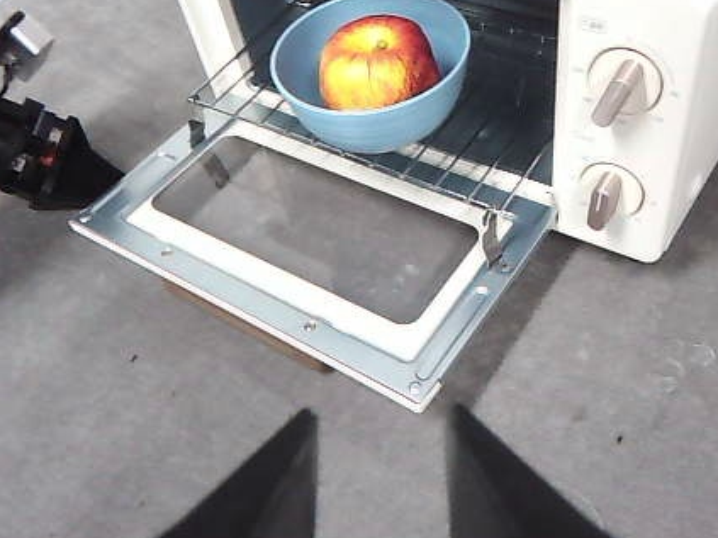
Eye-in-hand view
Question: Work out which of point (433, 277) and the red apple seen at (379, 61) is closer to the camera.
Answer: red apple seen at (379, 61)

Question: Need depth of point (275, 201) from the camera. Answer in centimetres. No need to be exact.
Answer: 58

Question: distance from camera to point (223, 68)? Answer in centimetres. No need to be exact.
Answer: 56

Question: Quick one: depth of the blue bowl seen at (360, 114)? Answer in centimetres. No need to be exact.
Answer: 42

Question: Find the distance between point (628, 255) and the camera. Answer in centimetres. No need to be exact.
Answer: 46

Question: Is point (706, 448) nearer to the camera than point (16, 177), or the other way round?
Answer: point (706, 448)

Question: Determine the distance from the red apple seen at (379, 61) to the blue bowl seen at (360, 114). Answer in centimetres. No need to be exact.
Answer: 4

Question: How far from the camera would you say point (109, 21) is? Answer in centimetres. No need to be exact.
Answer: 78

